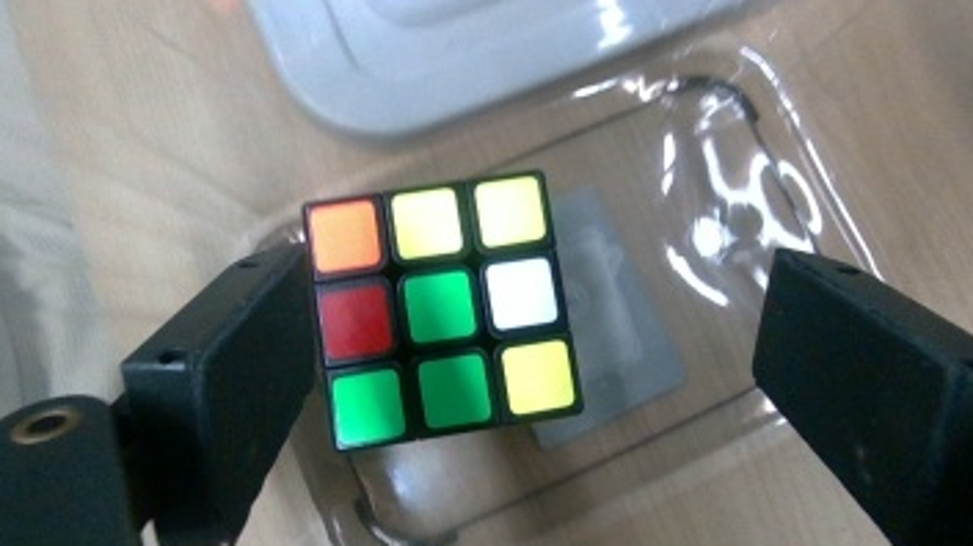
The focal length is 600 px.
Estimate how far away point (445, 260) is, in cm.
13.3
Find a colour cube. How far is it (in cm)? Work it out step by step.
Location: (445, 343)
Endpoints: (422, 189), (459, 431)
Apparent size = sqrt((459 - 422)^2 + (431 - 189)^2) = 245 px
Actual size: about 5.4 cm
Depth = focal length * actual size / apparent size = 600 * 5.4 / 245 = 13.2 cm
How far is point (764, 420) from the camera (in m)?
0.191
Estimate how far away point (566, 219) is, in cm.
19.7
